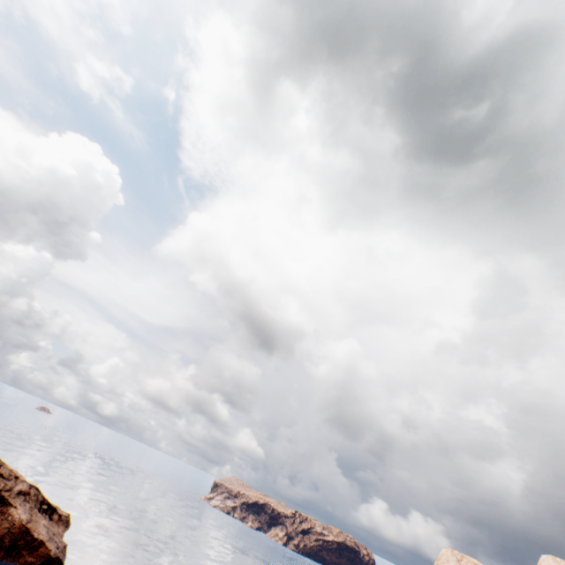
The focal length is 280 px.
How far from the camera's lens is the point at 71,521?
62969 millimetres

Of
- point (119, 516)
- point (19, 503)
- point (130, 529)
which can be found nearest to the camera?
point (19, 503)

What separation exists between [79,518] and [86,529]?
5.49 meters

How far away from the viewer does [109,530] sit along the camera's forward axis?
67.6m

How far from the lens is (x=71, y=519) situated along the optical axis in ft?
210

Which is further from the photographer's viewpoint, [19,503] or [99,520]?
[99,520]

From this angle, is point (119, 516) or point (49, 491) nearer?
point (49, 491)

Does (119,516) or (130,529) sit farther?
(119,516)

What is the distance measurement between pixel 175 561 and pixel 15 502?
41320 millimetres

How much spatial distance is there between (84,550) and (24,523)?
16195 mm

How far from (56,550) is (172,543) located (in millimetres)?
42300

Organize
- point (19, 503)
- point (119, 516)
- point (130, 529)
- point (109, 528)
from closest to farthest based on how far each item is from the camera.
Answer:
point (19, 503) < point (109, 528) < point (130, 529) < point (119, 516)

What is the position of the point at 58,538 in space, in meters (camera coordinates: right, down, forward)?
(-40.40, 46.14, 51.00)

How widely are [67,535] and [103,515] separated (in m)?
22.1

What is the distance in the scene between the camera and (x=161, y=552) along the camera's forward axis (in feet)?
225

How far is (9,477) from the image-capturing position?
47.9 m

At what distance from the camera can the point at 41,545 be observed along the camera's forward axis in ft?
146

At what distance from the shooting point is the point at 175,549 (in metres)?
73.9

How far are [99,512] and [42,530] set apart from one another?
120 ft

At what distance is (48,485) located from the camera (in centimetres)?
7738

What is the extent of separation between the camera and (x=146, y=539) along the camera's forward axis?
71625 mm

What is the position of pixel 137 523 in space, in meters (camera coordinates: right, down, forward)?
(-40.93, 68.05, 79.62)

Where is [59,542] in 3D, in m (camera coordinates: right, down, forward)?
(-39.43, 45.99, 49.97)
